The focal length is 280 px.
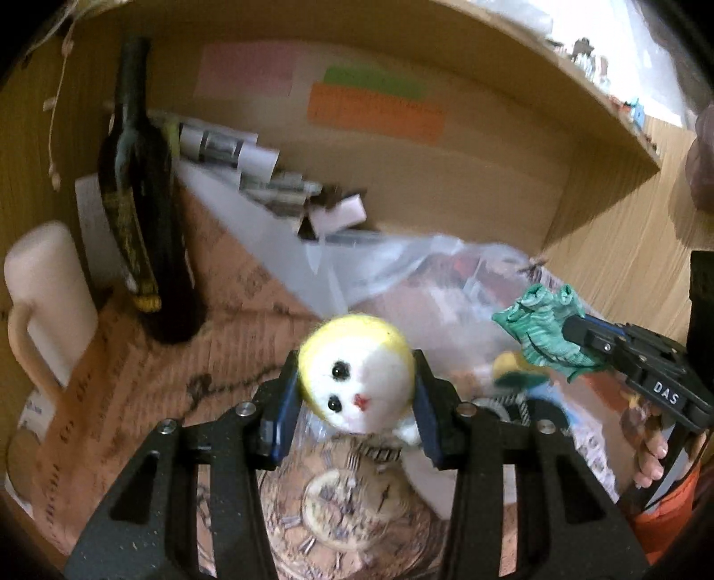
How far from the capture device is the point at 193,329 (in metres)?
0.242

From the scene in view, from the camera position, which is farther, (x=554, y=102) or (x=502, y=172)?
(x=502, y=172)

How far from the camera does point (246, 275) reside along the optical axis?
0.248m

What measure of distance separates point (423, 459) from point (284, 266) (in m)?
0.240

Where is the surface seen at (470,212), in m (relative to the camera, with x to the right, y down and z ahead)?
(0.204, -0.137, 0.452)

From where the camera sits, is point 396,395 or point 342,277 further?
point 342,277

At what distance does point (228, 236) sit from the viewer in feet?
0.754

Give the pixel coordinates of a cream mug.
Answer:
(45, 285)

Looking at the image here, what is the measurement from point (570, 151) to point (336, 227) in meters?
0.507

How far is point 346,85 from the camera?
308mm

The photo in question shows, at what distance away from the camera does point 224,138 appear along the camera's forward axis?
220mm

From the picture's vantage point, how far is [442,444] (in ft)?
0.201

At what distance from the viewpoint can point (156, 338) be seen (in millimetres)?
224

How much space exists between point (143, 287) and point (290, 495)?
20.4 centimetres

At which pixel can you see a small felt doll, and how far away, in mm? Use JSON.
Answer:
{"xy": [354, 372], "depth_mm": 83}

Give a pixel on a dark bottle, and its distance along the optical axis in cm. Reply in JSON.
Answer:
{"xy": [138, 200], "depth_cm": 15.5}

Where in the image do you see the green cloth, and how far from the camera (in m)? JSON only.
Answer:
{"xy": [540, 330], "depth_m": 0.166}

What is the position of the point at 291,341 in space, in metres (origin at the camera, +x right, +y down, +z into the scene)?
(-0.065, 0.052, 0.262)

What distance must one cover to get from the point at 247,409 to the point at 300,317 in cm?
20.8

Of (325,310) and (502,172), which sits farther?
(502,172)

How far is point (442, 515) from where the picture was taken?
13.4 centimetres
